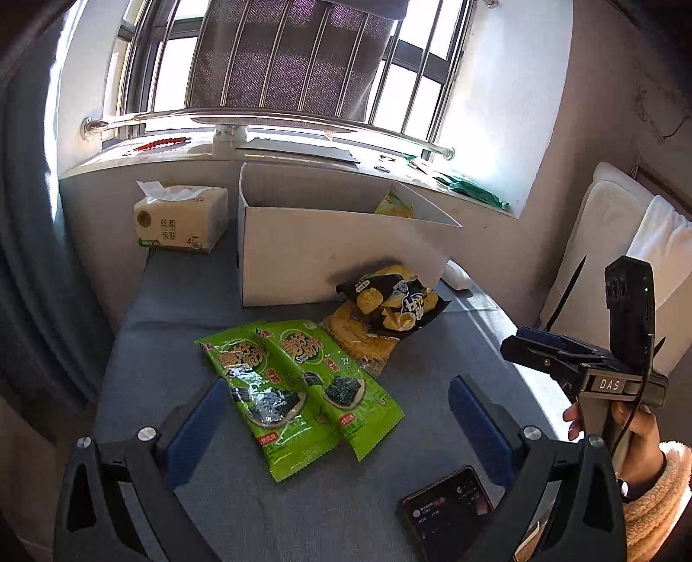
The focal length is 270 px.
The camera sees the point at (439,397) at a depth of 0.252 m.
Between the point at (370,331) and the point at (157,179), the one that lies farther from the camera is the point at (157,179).
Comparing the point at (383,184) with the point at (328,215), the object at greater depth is the point at (383,184).
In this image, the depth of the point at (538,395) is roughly 0.275 m.
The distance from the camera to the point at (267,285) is 0.280 m.
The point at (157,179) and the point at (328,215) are 0.352 m apart.
